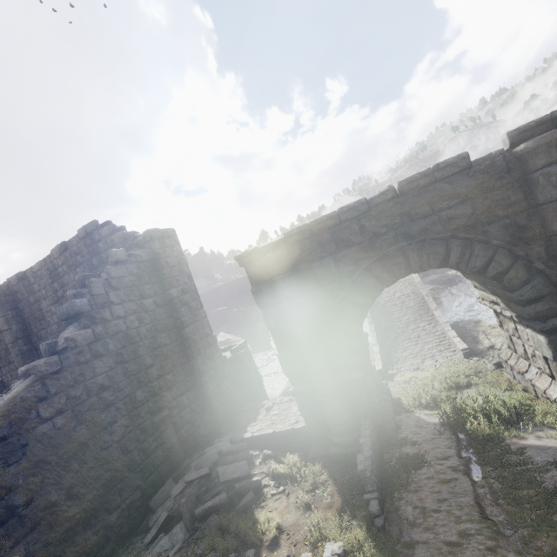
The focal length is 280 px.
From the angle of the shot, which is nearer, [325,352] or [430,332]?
[325,352]

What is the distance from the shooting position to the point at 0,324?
13281 mm

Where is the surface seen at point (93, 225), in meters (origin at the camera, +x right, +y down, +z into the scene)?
(-7.17, -2.04, 10.80)

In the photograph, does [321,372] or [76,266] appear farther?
[76,266]

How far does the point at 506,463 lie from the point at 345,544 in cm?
307

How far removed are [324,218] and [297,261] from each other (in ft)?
4.03

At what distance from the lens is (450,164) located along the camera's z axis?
18.8ft

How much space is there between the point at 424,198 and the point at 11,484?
9706 mm

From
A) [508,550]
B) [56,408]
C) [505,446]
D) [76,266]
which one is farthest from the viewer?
[76,266]

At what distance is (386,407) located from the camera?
7.75 meters

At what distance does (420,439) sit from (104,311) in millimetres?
8557

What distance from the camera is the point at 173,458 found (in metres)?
7.90

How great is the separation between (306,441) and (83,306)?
22.6 ft

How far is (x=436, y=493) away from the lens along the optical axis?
4.54 metres

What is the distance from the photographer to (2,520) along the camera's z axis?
4828 mm

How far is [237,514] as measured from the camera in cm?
555

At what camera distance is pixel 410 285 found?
781 inches

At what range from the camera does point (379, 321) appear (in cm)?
1828

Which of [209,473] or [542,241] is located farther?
[209,473]

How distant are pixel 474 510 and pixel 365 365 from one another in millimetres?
3068

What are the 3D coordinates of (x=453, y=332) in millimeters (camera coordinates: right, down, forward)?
(8702, 2699, 13820)

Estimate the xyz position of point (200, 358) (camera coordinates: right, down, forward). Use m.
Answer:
(-2.73, 2.79, 9.76)

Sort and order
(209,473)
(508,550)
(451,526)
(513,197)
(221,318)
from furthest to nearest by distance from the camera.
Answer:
(221,318), (209,473), (513,197), (451,526), (508,550)
